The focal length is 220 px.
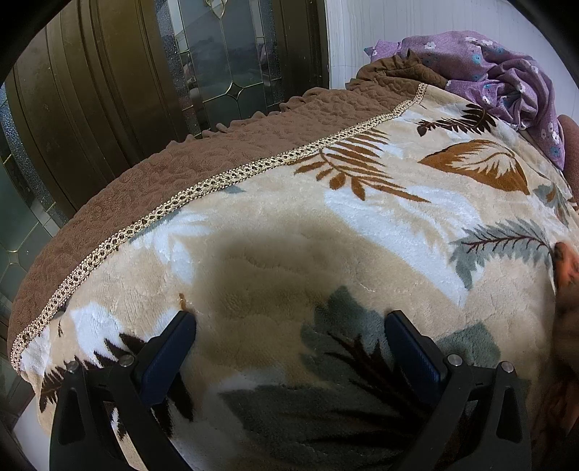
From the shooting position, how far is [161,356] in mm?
70

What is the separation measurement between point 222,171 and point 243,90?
54.6 centimetres

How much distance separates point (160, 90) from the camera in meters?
0.384

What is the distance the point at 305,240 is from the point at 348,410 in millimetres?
99

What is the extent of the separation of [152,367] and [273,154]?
0.644 feet

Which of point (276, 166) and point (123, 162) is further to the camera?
point (123, 162)

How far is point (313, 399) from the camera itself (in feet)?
0.269

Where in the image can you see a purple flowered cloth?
(507, 73)

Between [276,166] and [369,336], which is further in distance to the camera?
[276,166]

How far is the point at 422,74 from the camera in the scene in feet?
0.918

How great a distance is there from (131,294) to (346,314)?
13.3 cm

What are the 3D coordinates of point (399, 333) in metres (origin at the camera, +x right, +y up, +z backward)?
(0.051, -0.041, -0.087)

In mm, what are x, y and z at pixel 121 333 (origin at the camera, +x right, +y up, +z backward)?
(-103, -55, -100)

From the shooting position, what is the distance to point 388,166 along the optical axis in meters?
0.185

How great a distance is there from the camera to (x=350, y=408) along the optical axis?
0.077 m

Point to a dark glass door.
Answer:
(224,54)

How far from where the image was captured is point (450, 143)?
0.695ft

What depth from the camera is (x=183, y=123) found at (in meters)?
0.487

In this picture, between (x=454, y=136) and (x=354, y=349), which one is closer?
(x=354, y=349)
